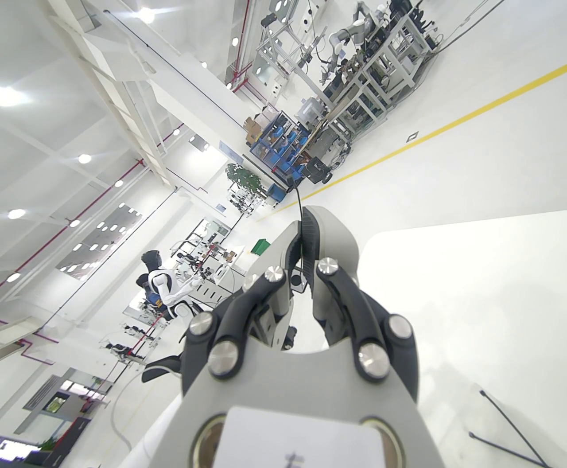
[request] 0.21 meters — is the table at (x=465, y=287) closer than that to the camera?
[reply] No.
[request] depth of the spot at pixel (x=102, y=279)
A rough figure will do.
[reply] 5.5 meters.
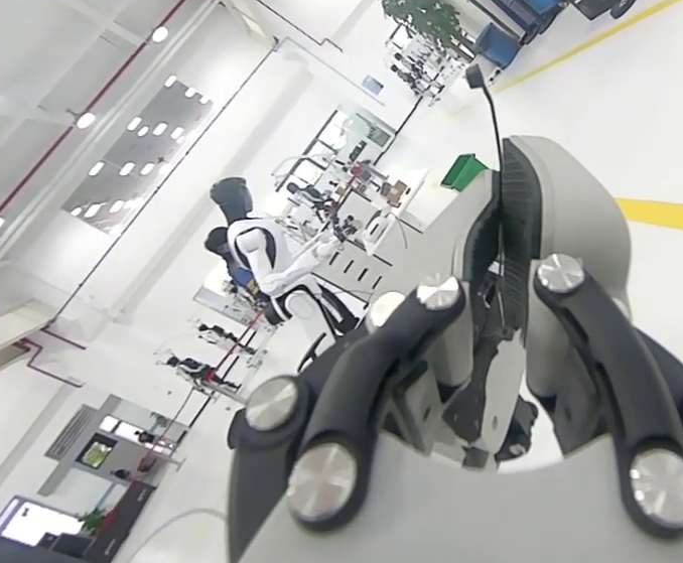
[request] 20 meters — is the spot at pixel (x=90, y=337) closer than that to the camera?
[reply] Yes.
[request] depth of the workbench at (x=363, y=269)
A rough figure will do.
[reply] 3.5 meters.
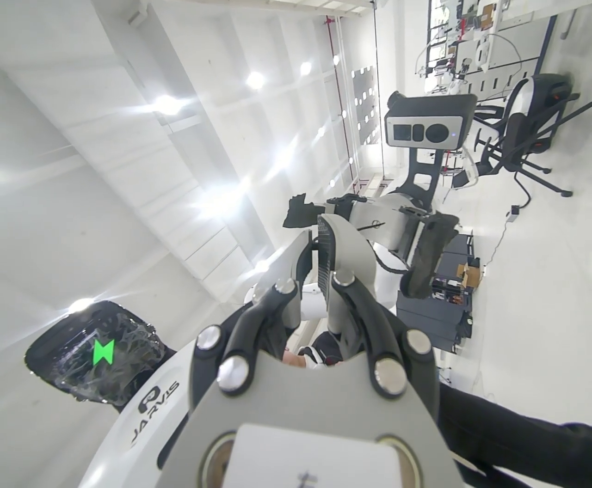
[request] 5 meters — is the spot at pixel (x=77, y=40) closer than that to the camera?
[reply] Yes.
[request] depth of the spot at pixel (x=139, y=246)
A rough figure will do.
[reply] 3.0 meters.
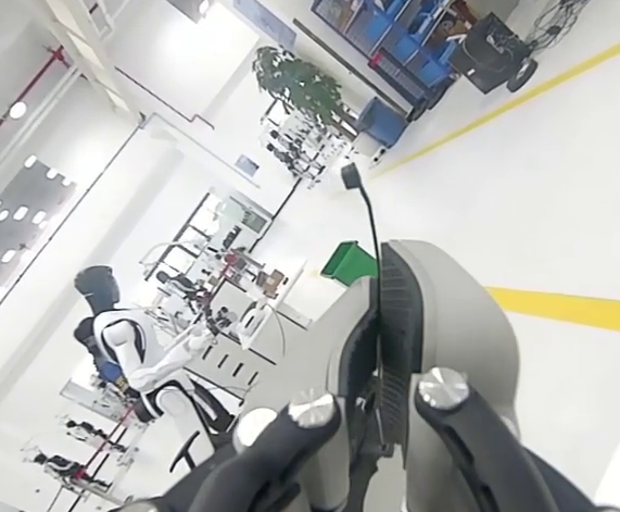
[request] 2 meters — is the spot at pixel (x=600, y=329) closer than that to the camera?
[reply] Yes.
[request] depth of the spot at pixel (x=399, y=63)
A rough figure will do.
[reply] 4.7 meters.
